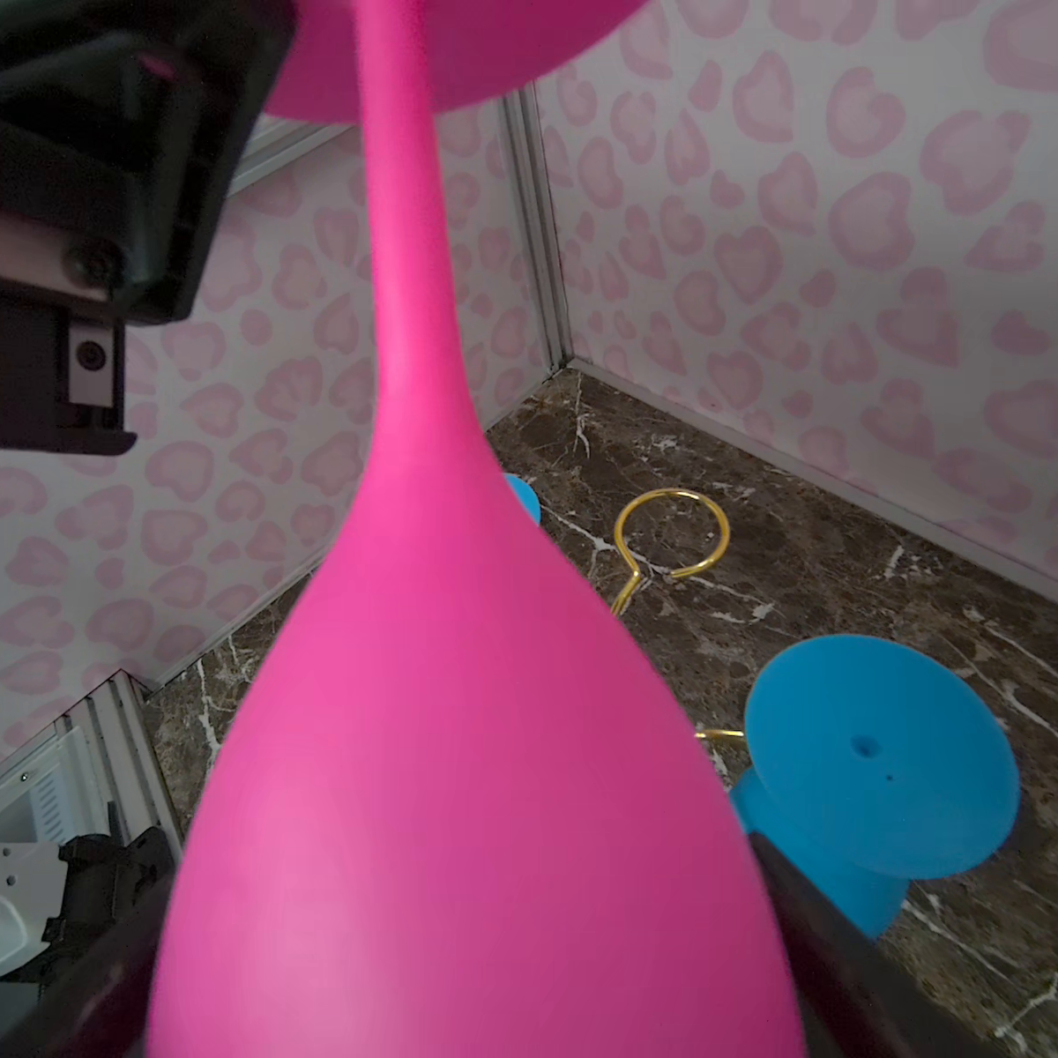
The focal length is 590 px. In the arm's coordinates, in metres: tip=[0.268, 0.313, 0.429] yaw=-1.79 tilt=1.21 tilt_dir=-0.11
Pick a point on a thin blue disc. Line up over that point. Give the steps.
Thin blue disc: at (880, 751)
Going straight down, the gripper lands at: (638, 1040)
Gap right in the picture ≈ 0.107 m
Gap up in the picture ≈ 0.054 m
Picture right, in the arm's axes = (cos(yaw), sin(yaw)) = (cos(-1.79), sin(-1.79)) = (-0.217, -0.976)
Picture up, in the arm's axes = (-sin(yaw), cos(yaw)) = (0.976, -0.217)
Move = gap right × picture right + gap up × picture up = 0.107 × (-0.217, -0.976) + 0.054 × (0.976, -0.217) = (0.029, -0.116) m
Target = tip + move = (0.268, 0.313) + (0.029, -0.116) = (0.297, 0.197) m
Length of the move = √(0.029² + (-0.116)²) = 0.120 m
Lined up to begin with (within 0.02 m)? 0.120 ≥ 0.02, so no
